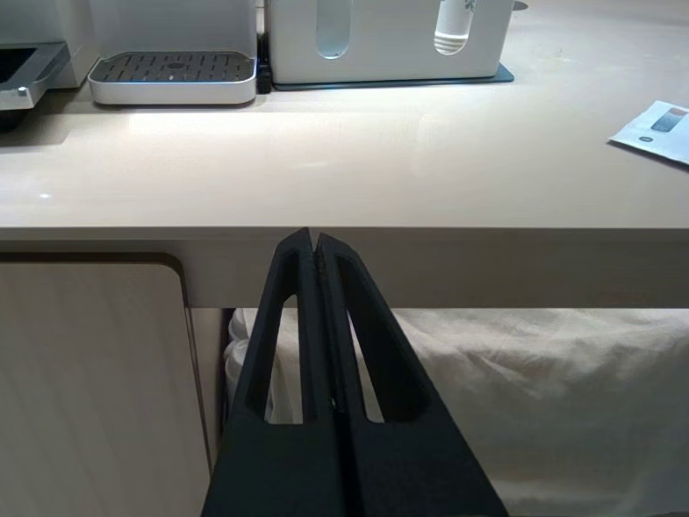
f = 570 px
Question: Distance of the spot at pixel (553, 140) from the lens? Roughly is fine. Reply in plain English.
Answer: From the viewpoint of this photo, the spot at pixel (553, 140) is 62cm away.

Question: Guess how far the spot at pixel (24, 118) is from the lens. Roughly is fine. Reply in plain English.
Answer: The estimated depth of the spot at pixel (24, 118) from the camera is 59cm.

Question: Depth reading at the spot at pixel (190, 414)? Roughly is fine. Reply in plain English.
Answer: From where the picture was taken, the spot at pixel (190, 414) is about 63cm away.

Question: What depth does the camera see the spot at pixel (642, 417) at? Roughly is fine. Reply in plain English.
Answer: In this image, the depth of the spot at pixel (642, 417) is roughly 84cm.

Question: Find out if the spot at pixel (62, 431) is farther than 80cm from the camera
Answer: nope

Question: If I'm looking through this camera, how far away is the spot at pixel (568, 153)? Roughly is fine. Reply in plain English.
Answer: The image puts the spot at pixel (568, 153) at a depth of 60cm.

